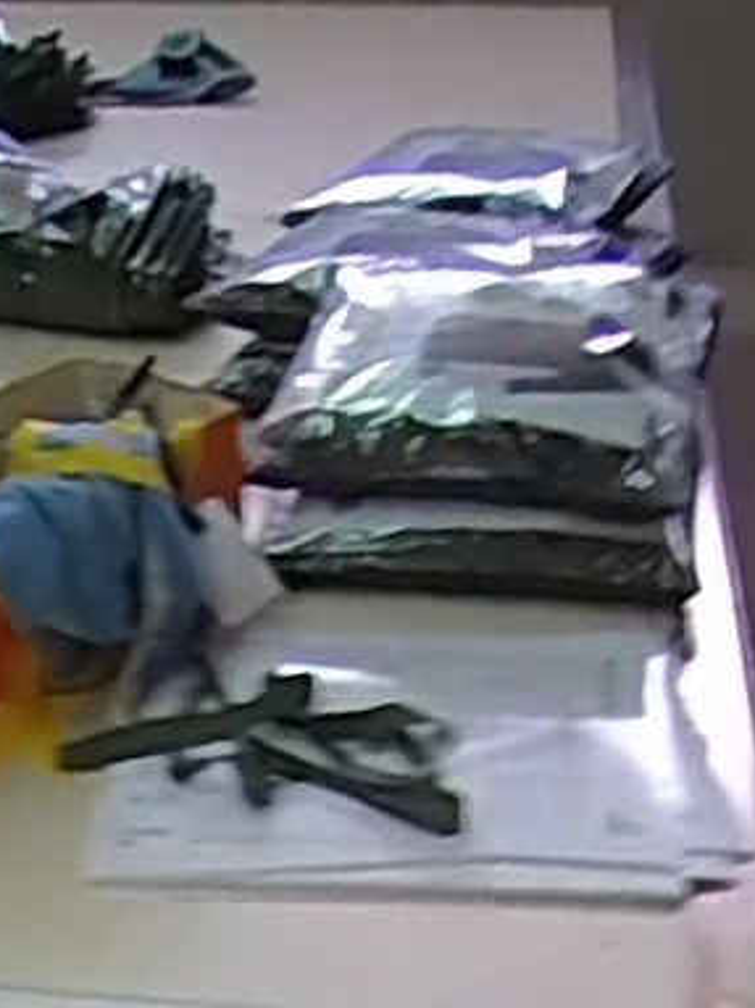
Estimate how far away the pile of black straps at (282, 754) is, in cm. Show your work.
Opposite edges: (57, 747), (462, 805)
True size ≈ 22.4 cm
Size in pixels = √((462 − 57)² + (805 − 747)²) = 409 px
Focal length ≈ 1770 px
Depth = focal length × true size ÷ size in pixels = 1770 × 22.4 ÷ 409 = 96.9 cm
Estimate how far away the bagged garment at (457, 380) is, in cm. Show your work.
Opposite edges: (282, 380), (698, 410)
True size ≈ 29.5 cm
Size in pixels = √((698 − 282)² + (410 − 380)²) = 417 px
Depth = focal length × true size ÷ size in pixels = 1770 × 29.5 ÷ 417 = 125.2 cm
